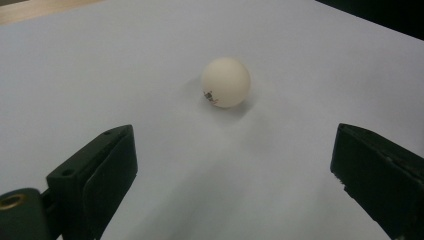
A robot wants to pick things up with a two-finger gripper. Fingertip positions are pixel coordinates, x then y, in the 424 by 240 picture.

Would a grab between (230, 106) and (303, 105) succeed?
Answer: No

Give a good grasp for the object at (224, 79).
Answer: [[185, 92], [259, 92]]

